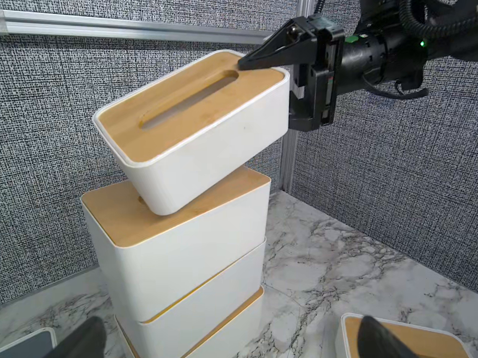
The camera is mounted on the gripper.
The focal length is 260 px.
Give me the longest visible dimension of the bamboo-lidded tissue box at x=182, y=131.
Roughly 17.4cm.
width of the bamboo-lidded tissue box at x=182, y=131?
It's about 12.3cm across.
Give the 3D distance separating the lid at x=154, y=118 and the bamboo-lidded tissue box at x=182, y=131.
Best guess: 5.1cm.
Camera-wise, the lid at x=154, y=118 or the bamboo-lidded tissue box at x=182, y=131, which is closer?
the bamboo-lidded tissue box
